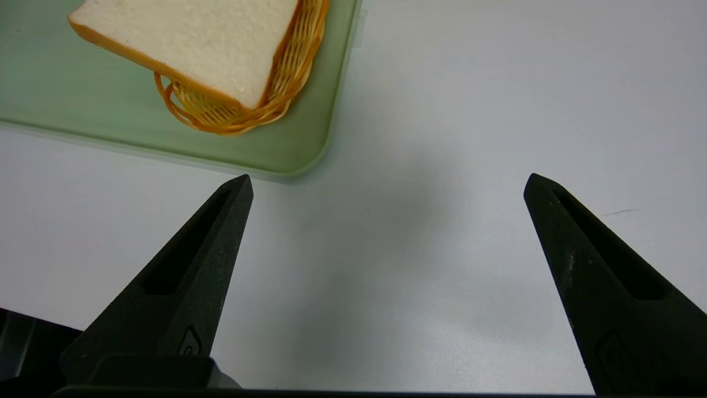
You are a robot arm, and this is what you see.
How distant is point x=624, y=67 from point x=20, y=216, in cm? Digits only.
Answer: 47
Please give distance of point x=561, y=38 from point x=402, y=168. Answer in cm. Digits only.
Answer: 14
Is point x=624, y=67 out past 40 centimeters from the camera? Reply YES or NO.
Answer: NO
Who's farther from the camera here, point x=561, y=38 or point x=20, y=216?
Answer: point x=20, y=216
